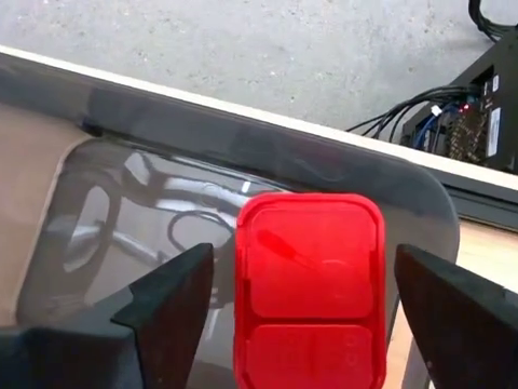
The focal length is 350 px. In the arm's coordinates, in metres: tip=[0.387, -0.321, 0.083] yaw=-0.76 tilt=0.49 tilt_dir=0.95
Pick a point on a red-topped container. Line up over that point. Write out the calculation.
Red-topped container: pixel (310, 283)
Spot straight below the gripper: (304, 254)
Offset right in the image ≈ 0.002 m
Offset up in the image ≈ -0.008 m
Image right, in the arm's axes = (cos(yaw), sin(yaw)) = (cos(-0.76), sin(-0.76)) = (0.725, -0.689)
Image up, in the arm's axes = (-sin(yaw), cos(yaw)) = (0.689, 0.725)
Move = offset right · image right + offset up · image up = 0.002 · (0.725, -0.689) + (-0.008) · (0.689, 0.725) = (-0.004, -0.007) m
Goal = tip + move = (0.387, -0.321) + (-0.004, -0.007) = (0.383, -0.328) m
Length of the move = √((-0.004)² + (-0.007)²) = 0.008 m
Already lined up (within 0.02 m)? 0.008 < 0.02, so yes
